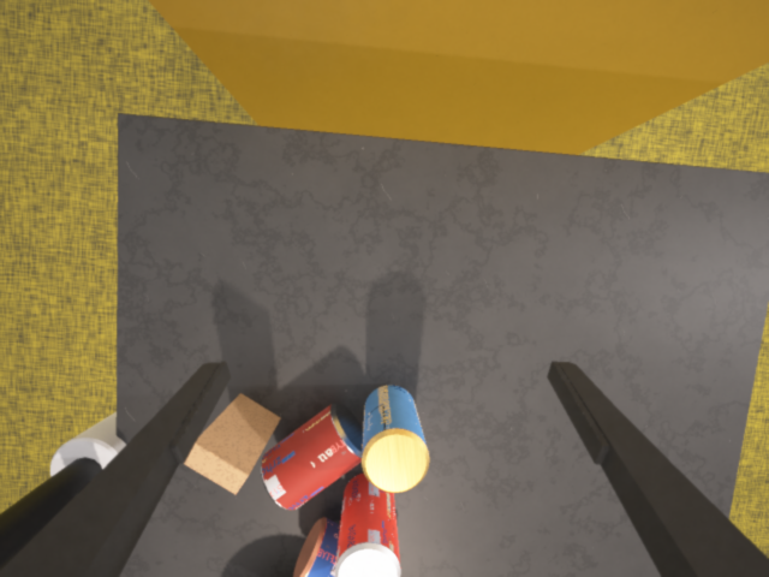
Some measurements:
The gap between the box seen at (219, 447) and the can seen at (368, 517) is 121 mm.
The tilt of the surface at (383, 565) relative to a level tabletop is 0°.
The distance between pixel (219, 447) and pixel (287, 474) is 85 mm.
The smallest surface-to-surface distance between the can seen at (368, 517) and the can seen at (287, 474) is 31 mm.
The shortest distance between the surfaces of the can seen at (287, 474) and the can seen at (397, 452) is 8 mm.
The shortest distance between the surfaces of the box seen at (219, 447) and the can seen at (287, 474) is 8 mm.
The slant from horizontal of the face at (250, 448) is 90°.
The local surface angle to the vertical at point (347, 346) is 90°.
